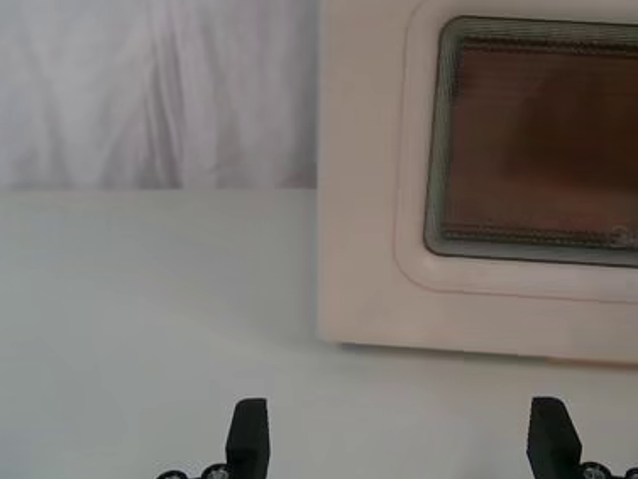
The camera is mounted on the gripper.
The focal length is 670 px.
Input: Where along the depth axis is the white cloth @ 70,5, counting from the camera?
Output: 61.4 cm.
Input: i need the depth for the spot at 481,405
Output: 36.5 cm.
Input: distance camera the spot at 88,398
Output: 37.7 cm.
